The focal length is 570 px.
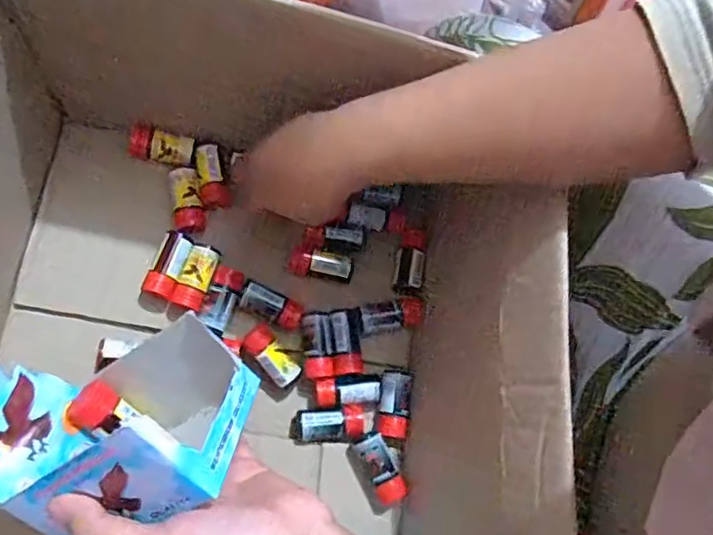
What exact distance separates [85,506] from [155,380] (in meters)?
0.080

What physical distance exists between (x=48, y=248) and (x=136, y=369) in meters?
0.186

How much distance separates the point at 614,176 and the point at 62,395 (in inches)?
12.94

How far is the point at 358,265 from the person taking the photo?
494 mm

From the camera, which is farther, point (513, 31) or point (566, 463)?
point (513, 31)

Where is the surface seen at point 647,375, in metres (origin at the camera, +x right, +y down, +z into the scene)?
(0.184, 0.069, 0.372)

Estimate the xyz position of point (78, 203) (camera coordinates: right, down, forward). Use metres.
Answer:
(-0.224, -0.052, 0.452)

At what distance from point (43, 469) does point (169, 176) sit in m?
0.255

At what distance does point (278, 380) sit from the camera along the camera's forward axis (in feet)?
1.480

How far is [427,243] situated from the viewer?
488 mm

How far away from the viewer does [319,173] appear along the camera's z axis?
35.7 cm

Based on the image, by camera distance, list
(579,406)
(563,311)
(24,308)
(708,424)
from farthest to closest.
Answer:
(24,308) → (579,406) → (563,311) → (708,424)

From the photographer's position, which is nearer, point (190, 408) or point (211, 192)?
point (190, 408)

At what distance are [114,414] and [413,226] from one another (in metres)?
0.274

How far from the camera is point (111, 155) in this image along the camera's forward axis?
1.510ft

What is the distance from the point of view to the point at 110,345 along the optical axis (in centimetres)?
42.7

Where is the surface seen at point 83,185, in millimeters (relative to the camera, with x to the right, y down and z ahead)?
(-220, -66, 454)

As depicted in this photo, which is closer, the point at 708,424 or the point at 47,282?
the point at 708,424

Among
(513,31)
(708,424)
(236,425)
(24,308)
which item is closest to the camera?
(708,424)

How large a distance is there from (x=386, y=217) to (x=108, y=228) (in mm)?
228

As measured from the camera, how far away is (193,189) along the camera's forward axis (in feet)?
1.517

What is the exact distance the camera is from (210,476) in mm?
250

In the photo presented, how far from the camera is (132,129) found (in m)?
0.459
